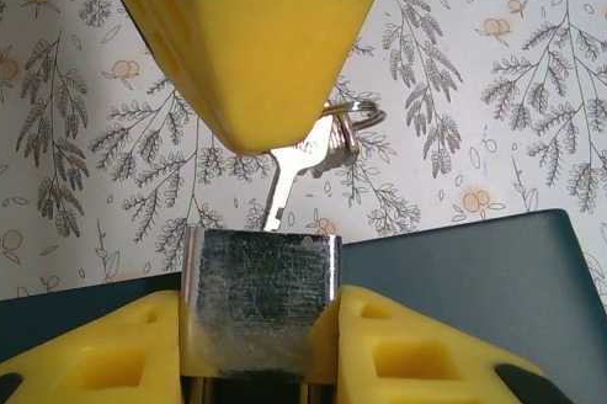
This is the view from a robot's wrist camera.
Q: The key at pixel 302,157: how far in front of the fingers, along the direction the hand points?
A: 16 mm
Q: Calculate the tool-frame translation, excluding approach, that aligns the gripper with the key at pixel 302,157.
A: right by 9 mm and up by 26 mm
